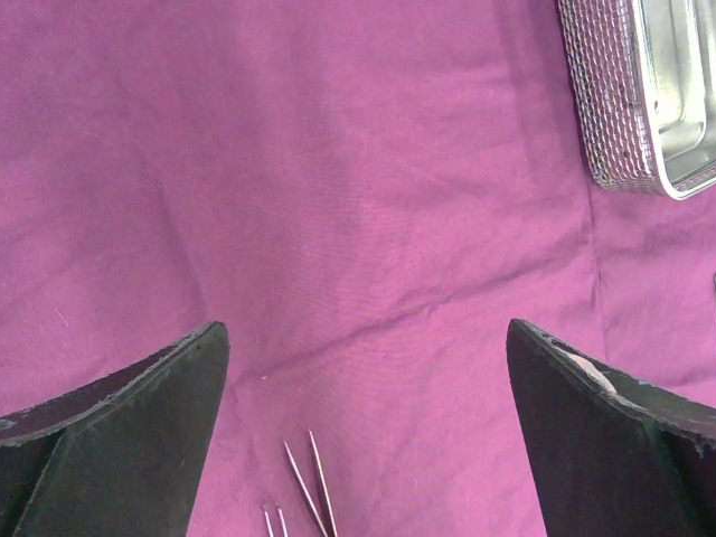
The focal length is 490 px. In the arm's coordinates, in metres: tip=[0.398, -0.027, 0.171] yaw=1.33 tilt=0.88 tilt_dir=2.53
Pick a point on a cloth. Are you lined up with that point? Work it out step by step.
Cloth: at (285, 168)
Spot straight below the gripper: (263, 282)
Gap right in the picture ≈ 0.014 m
Gap up in the picture ≈ 0.068 m
Picture right, in the arm's axes = (cos(yaw), sin(yaw)) = (cos(1.33), sin(1.33)) = (0.238, 0.971)
Picture up, in the arm's axes = (-sin(yaw), cos(yaw)) = (-0.971, 0.238)
Move = gap right × picture right + gap up × picture up = 0.014 × (0.238, 0.971) + 0.068 × (-0.971, 0.238) = (-0.063, 0.030) m
Target = tip + move = (0.398, -0.027) + (-0.063, 0.030) = (0.335, 0.003) m
Length of the move = √((-0.063)² + 0.030²) = 0.070 m
Lined up (within 0.02 m)? 0.070 ≥ 0.02, so no
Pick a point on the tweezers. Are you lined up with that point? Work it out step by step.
Tweezers: at (322, 515)
Spot straight below the gripper: (263, 282)
Gap right in the picture ≈ 0.038 m
Gap up in the picture ≈ -0.162 m
Picture right, in the arm's axes = (cos(yaw), sin(yaw)) = (cos(1.33), sin(1.33)) = (0.238, 0.971)
Picture up, in the arm's axes = (-sin(yaw), cos(yaw)) = (-0.971, 0.238)
Move = gap right × picture right + gap up × picture up = 0.038 × (0.238, 0.971) + (-0.162) × (-0.971, 0.238) = (0.166, -0.002) m
Target = tip + move = (0.398, -0.027) + (0.166, -0.002) = (0.564, -0.029) m
Length of the move = √(0.166² + (-0.002)²) = 0.166 m
Lined up (within 0.02 m)? 0.166 ≥ 0.02, so no
